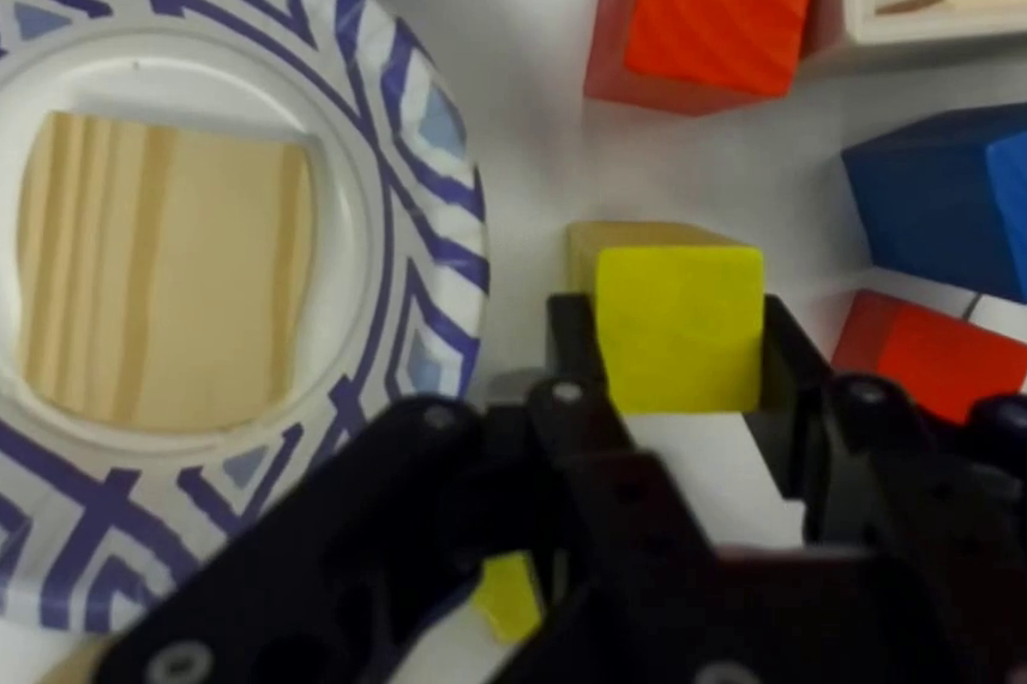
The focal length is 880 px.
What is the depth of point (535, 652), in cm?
8.4
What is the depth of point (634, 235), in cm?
17.8
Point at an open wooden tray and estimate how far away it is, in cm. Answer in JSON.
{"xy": [998, 24], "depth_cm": 15.5}
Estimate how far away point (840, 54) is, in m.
0.172
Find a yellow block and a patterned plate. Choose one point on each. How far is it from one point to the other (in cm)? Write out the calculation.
Yellow block: pixel (679, 329), depth ≈ 15.5 cm
Patterned plate: pixel (433, 276), depth ≈ 17.0 cm
Difference in the image plane ≈ 4.5 cm
Depth difference = 17.0 - 15.5 = 1.5 cm
Distance = sqrt(difference in the image plane^2 + depth difference^2) = sqrt(4.5^2 + 1.5^2) = 4.7 cm
